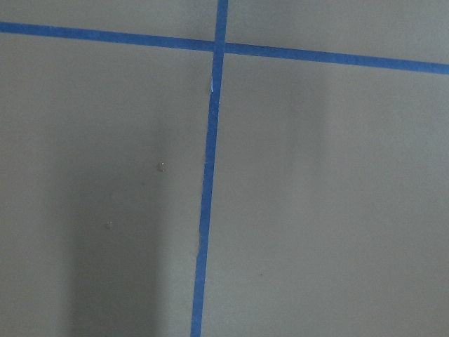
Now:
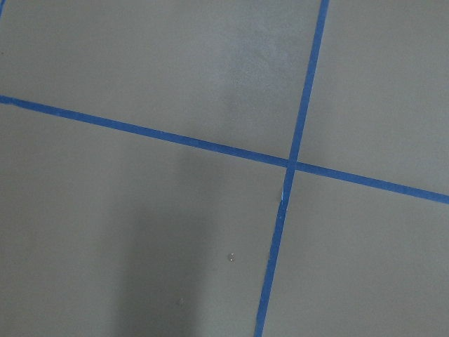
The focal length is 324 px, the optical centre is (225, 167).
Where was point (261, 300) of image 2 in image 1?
[202, 209]
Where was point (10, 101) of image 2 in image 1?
out of view
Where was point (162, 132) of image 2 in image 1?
[52, 28]
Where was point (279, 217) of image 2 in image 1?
[211, 113]
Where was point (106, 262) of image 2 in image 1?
[15, 194]
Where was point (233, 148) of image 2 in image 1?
[145, 36]
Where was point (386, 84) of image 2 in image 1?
out of view
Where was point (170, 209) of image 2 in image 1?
[79, 122]
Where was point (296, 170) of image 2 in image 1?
[225, 54]
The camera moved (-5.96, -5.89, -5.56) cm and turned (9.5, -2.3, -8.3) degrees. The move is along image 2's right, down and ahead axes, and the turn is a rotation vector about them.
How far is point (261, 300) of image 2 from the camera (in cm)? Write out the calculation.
In image 1: (202, 209)
Lens distortion: small
With the camera's turn undone = (202, 209) rotated by (-9.5, 2.3, 8.3) degrees = (204, 262)
Parallax in x = 204 - 261 = -57 px
Pixels from centre = 204 - 225 = -21 px
Depth = (focal length · move right - pixels from centre · move ahead) / parallax = (324 · (-5.96) - (-21) · (-5.56)) / (-57) = (-1931.04 - 116.76) / (-57) = -2047.8 / (-57) = 35.9 cm
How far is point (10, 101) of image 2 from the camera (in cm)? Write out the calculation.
In image 1: out of view, so can't triangulate
Depth by eye ≈ 39.5 cm
